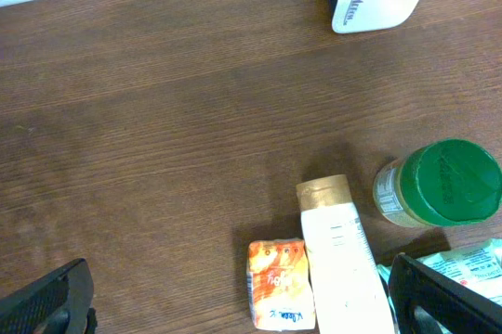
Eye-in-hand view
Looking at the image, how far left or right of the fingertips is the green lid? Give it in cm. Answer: right 15.8cm
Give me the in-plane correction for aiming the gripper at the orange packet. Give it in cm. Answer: right 3.3cm and down 13.9cm
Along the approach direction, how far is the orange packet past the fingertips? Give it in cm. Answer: roughly 11.8cm
